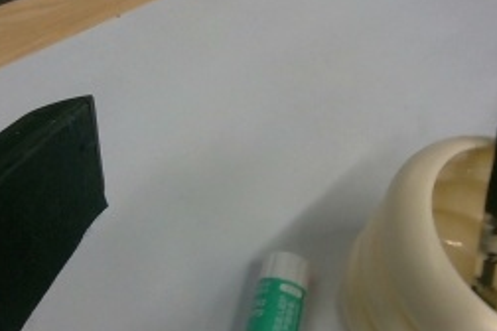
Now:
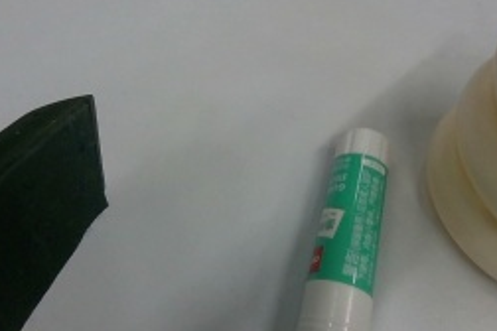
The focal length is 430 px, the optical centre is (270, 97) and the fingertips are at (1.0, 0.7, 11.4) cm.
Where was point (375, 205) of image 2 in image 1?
[289, 330]
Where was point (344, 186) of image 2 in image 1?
[262, 311]
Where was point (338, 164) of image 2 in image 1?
[259, 288]
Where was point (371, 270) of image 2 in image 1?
out of view
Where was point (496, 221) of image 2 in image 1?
out of view
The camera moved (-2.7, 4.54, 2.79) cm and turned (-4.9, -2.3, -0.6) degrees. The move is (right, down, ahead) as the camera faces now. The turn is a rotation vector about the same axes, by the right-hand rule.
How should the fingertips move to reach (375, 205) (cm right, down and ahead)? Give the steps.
In image 1: (289, 330)
Lens distortion: small
Corrected for the turn = (289, 330) rotated by (4.9, 2.3, 0.6) degrees = (303, 285)
Parallax in y = 285 - 205 = 80 px
Pixels from centre = 285 - 97 = 188 px
Depth = (focal length · move down - pixels from centre · move ahead) / parallax = (430 · 4.54 - 188 · 2.79) / 80 = (1952.2 - 524.52) / 80 = 1427.68 / 80 = 17.8 cm
Right of the camera = (x - centre x) · depth / focal length = (375 - 270) · 17.8 / 430 = 4.3 cm
Down from the camera = (y - centre y) · depth / focal length = (205 - 97) · 17.8 / 430 = 4.5 cm
Offset = (right, down, depth) - fingertips = (4.3, 4.5, 17.8) - (1.0, 0.7, 11.4) = (3.3, 3.8, 6.4) cm
Between the fingers? no
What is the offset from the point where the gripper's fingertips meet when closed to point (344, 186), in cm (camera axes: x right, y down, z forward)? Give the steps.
In image 1: (262, 311)
Lens distortion: small
Corrected for the turn = (262, 311) rotated by (4.9, 2.3, 0.6) degrees = (277, 267)
Parallax in y = 267 - 186 = 81 px
Pixels from centre = 267 - 97 = 170 px
Depth = (focal length · move down - pixels from centre · move ahead) / parallax = (430 · 4.54 - 170 · 2.79) / 81 = (1952.2 - 474.3) / 81 = 1477.9 / 81 = 18.2 cm
Right of the camera = (x - centre x) · depth / focal length = (344 - 270) · 18.2 / 430 = 3.1 cm
Down from the camera = (y - centre y) · depth / focal length = (186 - 97) · 18.2 / 430 = 3.8 cm
Offset = (right, down, depth) - fingertips = (3.1, 3.8, 18.2) - (1.0, 0.7, 11.4) = (2.1, 3.1, 6.8) cm
Between the fingers? no
